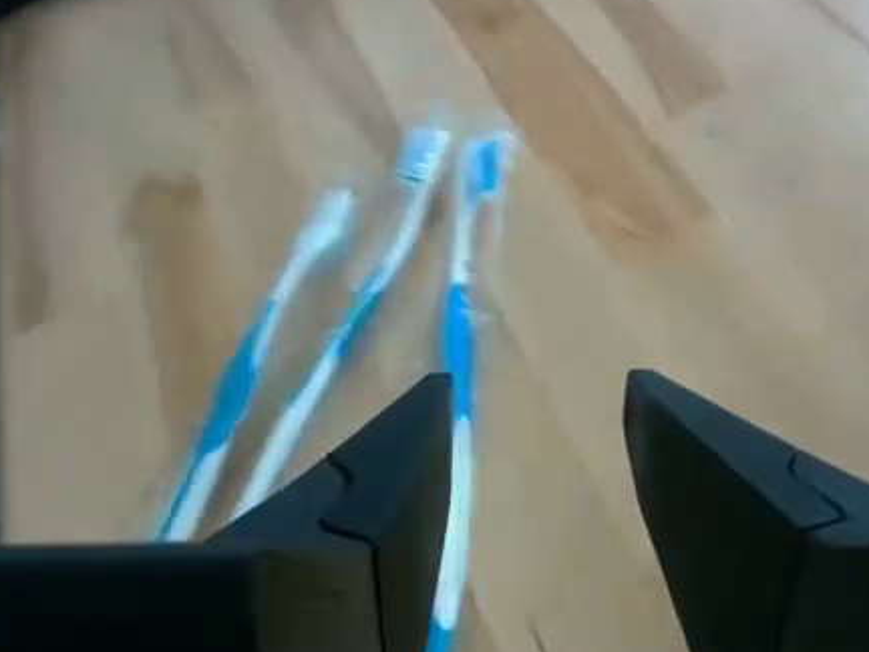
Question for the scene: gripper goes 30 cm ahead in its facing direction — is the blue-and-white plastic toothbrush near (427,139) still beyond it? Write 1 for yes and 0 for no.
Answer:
0
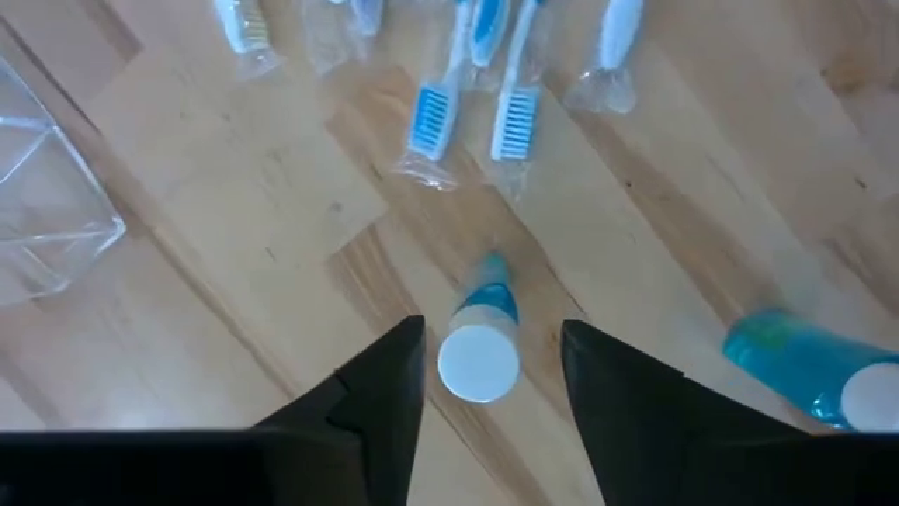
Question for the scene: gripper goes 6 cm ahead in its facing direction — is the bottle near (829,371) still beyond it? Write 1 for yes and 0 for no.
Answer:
0
